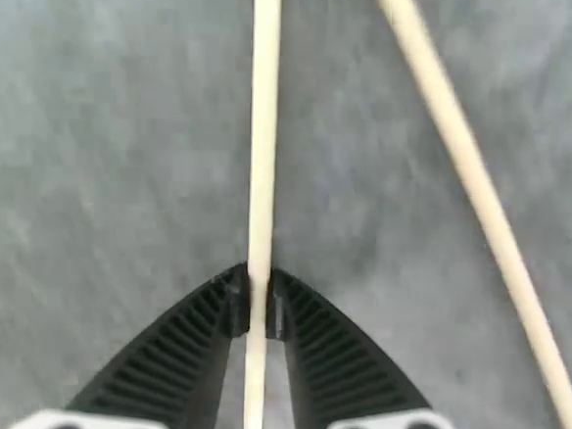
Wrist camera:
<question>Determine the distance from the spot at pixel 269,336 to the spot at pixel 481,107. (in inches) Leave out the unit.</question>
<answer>3</answer>
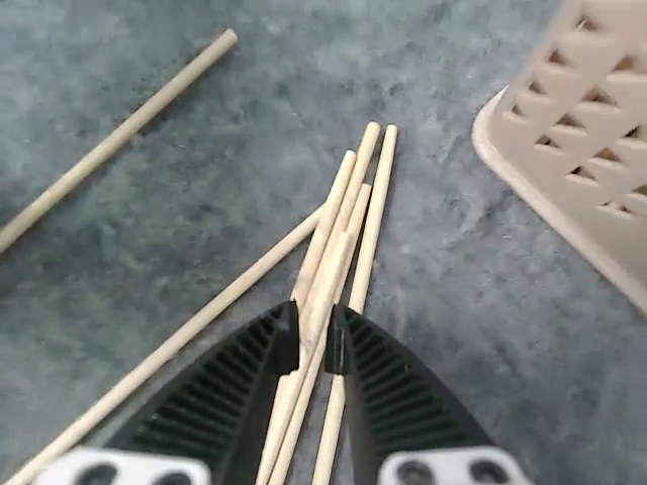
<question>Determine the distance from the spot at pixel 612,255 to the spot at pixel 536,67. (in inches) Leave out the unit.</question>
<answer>3</answer>
